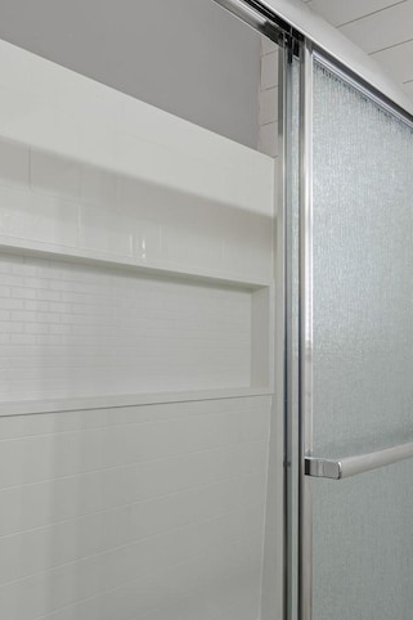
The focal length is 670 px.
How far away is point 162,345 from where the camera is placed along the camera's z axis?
1.94 meters

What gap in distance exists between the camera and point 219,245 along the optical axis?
2.09 meters

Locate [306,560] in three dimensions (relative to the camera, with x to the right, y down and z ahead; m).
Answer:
(0.16, 0.40, 1.03)

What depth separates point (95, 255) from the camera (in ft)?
5.54

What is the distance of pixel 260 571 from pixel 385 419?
3.76 ft

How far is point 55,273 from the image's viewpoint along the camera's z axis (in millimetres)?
1659

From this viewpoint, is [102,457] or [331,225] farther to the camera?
[102,457]

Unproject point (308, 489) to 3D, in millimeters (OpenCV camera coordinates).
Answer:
(163, 288, 1036)

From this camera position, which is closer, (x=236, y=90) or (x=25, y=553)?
(x=25, y=553)

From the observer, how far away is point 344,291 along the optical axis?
3.87 feet

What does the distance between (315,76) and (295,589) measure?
0.84 metres

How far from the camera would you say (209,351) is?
6.90 ft

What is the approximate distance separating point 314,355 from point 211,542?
3.73ft

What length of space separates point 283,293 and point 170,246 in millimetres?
884

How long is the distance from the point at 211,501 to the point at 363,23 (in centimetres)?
146

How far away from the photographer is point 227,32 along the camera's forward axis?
228 cm

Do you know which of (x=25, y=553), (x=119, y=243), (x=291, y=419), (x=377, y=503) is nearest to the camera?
(x=291, y=419)

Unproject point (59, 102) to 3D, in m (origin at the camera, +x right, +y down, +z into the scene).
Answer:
(-0.33, -0.46, 1.63)

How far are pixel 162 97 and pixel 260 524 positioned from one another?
53.8 inches

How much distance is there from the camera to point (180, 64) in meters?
2.08

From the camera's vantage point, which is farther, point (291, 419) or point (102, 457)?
point (102, 457)

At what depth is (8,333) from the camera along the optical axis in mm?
1537

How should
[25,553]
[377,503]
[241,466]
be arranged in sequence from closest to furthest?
[377,503], [25,553], [241,466]
